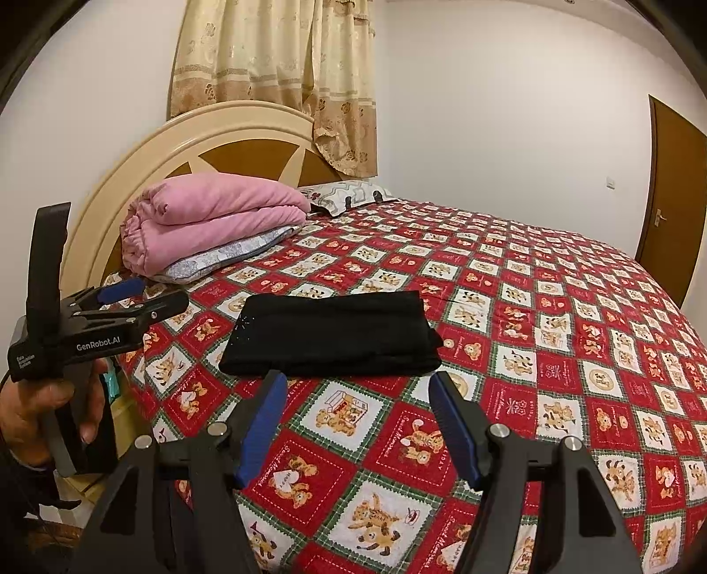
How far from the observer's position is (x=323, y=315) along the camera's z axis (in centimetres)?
40.4

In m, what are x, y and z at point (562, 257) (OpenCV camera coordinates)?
(0.782, -0.174, 0.801)

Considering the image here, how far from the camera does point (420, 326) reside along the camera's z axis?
1.205 ft

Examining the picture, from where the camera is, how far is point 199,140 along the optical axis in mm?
773

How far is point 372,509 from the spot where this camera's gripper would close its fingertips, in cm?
17.6

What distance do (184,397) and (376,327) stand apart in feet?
0.982

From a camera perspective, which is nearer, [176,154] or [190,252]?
[190,252]

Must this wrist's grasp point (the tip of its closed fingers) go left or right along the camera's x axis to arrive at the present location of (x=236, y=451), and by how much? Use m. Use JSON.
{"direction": "left", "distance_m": 0.040}

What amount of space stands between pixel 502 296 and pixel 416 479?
46.3 centimetres

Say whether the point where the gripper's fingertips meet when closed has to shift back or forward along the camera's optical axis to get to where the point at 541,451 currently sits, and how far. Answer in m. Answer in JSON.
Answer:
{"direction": "back", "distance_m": 0.065}

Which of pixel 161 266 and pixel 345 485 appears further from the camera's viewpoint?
pixel 161 266

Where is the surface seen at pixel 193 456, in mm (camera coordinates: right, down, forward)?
(-51, 48, 64)

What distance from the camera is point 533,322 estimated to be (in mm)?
462

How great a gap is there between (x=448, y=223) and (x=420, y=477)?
41.54 inches

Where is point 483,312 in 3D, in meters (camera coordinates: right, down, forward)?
(0.248, 0.018, 0.489)

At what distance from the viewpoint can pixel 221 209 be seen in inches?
23.80

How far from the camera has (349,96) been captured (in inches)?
54.59

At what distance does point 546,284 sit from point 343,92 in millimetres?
1636

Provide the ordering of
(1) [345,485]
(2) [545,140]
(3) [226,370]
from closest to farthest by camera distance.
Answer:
1. (1) [345,485]
2. (3) [226,370]
3. (2) [545,140]

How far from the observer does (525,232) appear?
3.589 feet

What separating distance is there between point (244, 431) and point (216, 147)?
115.2 centimetres

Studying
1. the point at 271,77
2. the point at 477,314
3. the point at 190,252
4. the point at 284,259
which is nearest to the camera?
the point at 477,314

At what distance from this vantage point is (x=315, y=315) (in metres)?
0.405

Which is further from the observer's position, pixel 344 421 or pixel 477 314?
pixel 477 314

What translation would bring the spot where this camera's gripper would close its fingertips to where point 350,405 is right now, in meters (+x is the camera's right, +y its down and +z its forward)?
(-0.008, 0.085, 0.178)

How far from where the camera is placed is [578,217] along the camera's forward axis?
165.0cm

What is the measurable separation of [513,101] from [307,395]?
2526 mm
